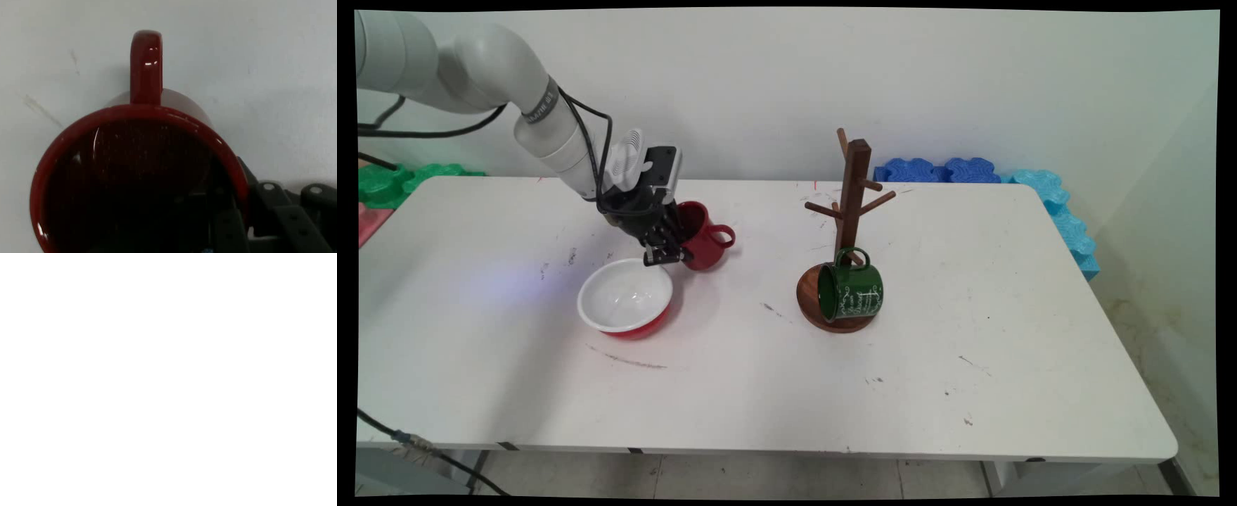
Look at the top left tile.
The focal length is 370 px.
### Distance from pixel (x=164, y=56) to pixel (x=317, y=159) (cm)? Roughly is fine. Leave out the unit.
13

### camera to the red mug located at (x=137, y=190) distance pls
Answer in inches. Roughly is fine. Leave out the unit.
9

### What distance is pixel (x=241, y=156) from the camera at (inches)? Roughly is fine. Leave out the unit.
10

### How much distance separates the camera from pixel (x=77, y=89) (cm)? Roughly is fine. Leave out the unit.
29

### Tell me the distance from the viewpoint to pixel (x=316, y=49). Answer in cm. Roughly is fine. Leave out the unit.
26

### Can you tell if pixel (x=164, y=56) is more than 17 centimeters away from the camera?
yes

